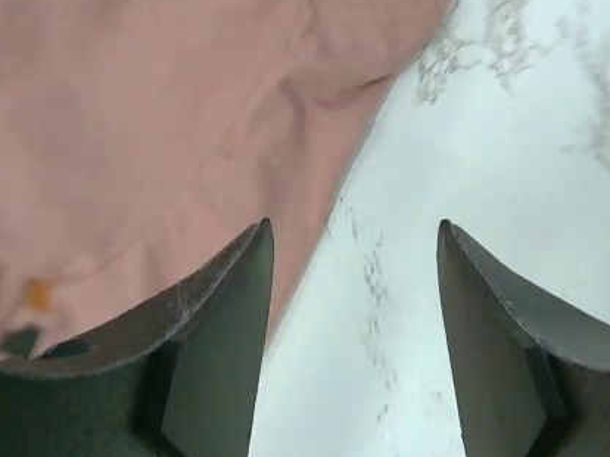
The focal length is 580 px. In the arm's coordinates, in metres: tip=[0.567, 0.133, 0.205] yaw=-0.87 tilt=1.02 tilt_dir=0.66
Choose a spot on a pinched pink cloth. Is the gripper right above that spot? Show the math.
Pinched pink cloth: at (165, 42)
Going straight down, the gripper lands at: (337, 243)
Gap right in the picture ≈ -0.094 m
Gap up in the picture ≈ 0.110 m
Picture right, in the arm's axes = (cos(yaw), sin(yaw)) = (cos(-0.87), sin(-0.87)) = (0.645, -0.764)
Picture up, in the arm's axes = (-sin(yaw), cos(yaw)) = (0.764, 0.645)
Move = gap right × picture right + gap up × picture up = -0.094 × (0.645, -0.764) + 0.110 × (0.764, 0.645) = (0.023, 0.143) m
Goal = tip + move = (0.567, 0.133) + (0.023, 0.143) = (0.590, 0.276) m
Distance to move = √(0.023² + 0.143²) = 0.145 m
Lined up (within 0.02 m)? 0.145 ≥ 0.02, so no
